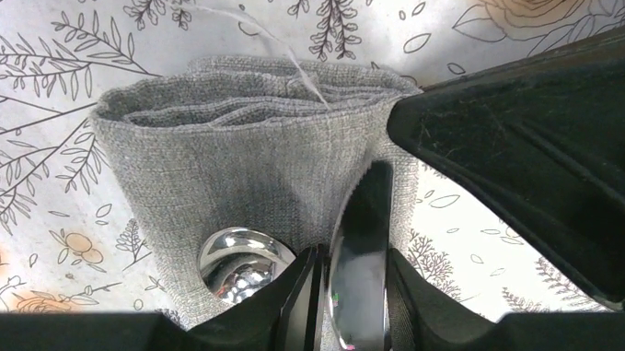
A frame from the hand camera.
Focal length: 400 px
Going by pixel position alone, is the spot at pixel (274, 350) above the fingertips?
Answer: no
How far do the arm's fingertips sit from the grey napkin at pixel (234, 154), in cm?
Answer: 6.1cm
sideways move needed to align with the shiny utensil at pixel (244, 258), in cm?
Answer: 3.6cm left
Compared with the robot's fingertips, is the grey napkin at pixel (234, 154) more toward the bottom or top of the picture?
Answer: top
